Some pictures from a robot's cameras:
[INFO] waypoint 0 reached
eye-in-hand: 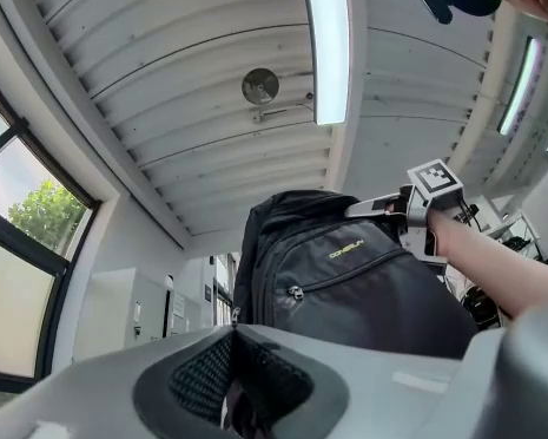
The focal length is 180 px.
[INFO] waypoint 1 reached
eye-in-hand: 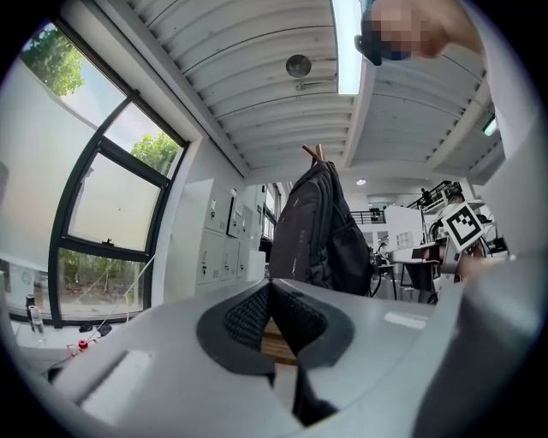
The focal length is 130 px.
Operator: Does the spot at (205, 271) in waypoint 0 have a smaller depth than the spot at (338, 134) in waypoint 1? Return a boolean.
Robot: False
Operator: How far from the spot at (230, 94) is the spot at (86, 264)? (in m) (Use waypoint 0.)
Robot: ~1.581 m.
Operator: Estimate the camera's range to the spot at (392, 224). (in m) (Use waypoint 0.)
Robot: ~0.285 m.
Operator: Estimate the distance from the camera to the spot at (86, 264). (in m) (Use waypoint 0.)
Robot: ~0.766 m.
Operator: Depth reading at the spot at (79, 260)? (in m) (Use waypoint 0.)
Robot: ~0.791 m.
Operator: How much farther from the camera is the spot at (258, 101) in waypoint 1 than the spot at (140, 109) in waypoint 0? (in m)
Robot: 0.230 m.
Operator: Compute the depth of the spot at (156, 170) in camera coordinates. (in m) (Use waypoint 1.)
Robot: ~1.130 m.
